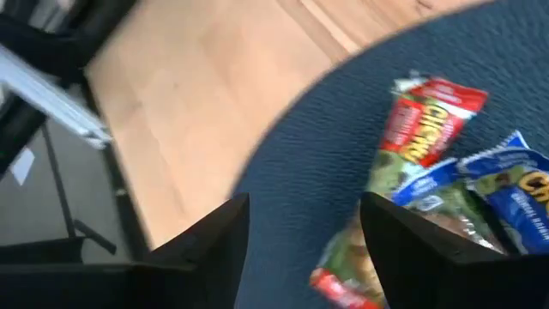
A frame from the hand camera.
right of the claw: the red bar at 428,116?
yes
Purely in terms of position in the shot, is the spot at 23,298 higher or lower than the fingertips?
lower
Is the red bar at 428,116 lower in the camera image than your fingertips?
no
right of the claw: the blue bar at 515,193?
yes
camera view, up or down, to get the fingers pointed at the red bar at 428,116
up
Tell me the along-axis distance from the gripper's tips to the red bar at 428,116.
roughly 4.6 centimeters
